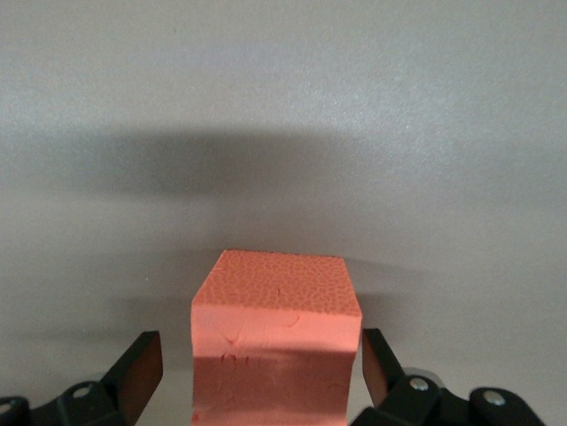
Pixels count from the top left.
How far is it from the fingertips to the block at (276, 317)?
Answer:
Something like 51 millimeters.
